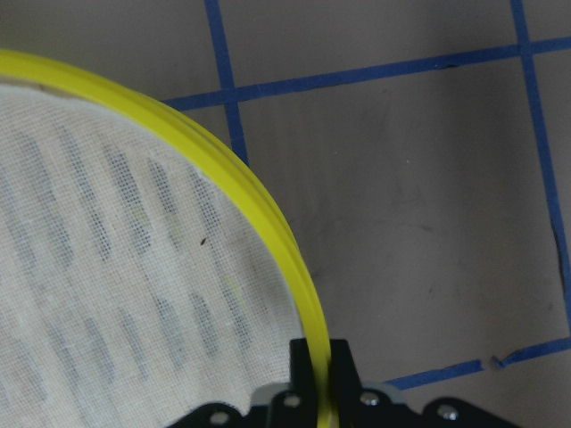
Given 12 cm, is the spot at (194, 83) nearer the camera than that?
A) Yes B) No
B
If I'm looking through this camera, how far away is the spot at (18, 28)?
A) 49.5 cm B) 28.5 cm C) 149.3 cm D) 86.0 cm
B
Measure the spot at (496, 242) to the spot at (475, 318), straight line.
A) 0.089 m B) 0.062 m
B
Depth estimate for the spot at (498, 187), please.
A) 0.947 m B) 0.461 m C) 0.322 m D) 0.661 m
C
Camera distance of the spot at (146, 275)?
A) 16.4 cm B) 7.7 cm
A
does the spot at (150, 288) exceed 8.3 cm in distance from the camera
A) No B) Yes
B
